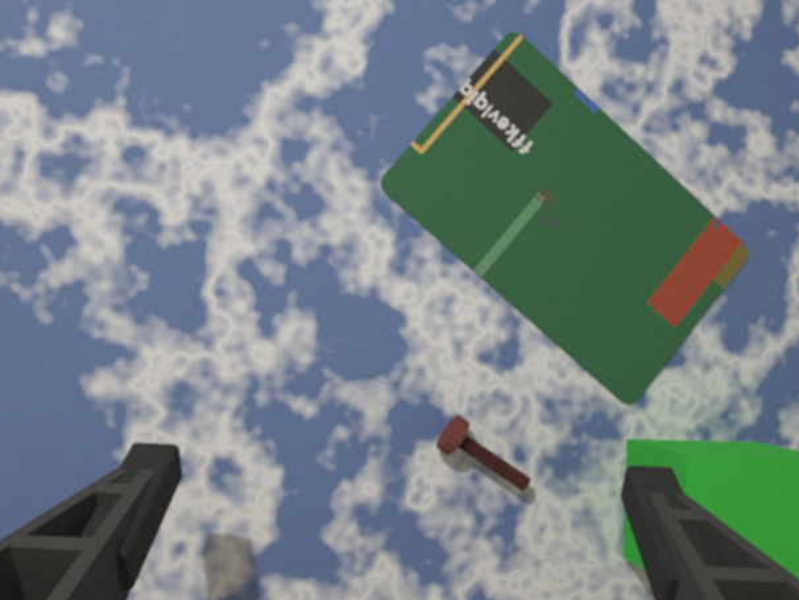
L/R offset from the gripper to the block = 77mm right
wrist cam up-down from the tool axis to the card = 29mm up
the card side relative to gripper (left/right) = right
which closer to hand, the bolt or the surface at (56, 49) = the bolt
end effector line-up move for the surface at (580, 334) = 44mm right; 2mm up
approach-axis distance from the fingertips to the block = 15mm
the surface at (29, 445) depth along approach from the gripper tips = 20mm
